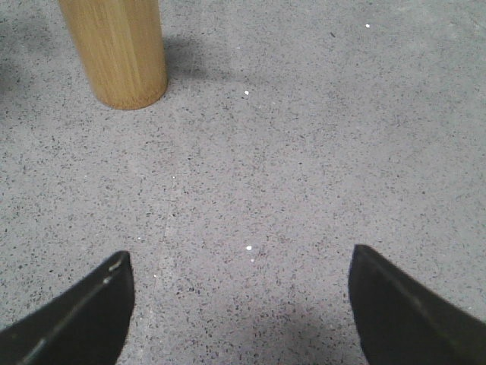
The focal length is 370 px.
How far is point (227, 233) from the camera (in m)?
0.318
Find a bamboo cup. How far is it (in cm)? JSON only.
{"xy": [115, 49], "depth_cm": 31.2}
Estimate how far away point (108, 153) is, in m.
0.351
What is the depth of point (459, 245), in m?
0.327
